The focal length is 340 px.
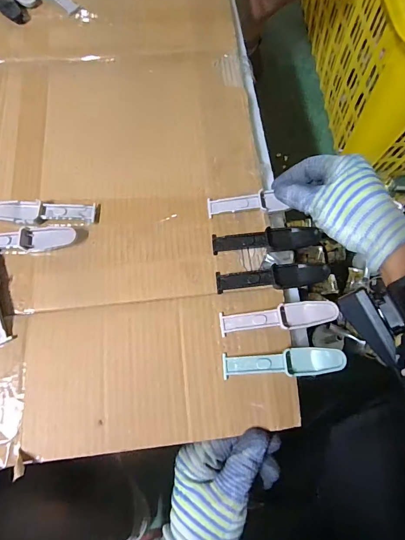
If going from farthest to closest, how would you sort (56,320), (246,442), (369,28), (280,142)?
(280,142) → (369,28) → (56,320) → (246,442)

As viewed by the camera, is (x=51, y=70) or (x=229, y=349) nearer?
(x=229, y=349)

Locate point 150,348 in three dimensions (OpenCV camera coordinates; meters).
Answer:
(-0.045, 0.069, 0.304)

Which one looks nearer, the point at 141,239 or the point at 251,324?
the point at 251,324

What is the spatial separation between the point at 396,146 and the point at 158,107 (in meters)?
0.550

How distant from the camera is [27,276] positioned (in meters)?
0.331

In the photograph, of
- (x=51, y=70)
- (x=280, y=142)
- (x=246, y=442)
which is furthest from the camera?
(x=280, y=142)

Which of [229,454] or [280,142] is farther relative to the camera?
[280,142]

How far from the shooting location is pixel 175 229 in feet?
1.114

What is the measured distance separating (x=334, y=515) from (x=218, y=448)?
0.163 m

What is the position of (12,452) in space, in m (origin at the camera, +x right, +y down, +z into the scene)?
(-0.151, 0.145, 0.284)

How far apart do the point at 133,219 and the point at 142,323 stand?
4.16 inches

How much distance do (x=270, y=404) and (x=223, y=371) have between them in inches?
1.88

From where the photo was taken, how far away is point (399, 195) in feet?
2.480

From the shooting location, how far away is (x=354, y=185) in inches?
10.90

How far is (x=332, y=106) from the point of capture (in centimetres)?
81.2

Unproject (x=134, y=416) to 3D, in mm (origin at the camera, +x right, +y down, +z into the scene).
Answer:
(-56, 121, 292)

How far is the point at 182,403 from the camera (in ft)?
0.965

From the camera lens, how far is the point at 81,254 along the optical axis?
336 millimetres

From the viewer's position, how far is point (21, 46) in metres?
0.421

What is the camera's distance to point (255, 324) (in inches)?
12.01

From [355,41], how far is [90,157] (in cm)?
61.7

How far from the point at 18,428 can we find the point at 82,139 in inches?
11.39
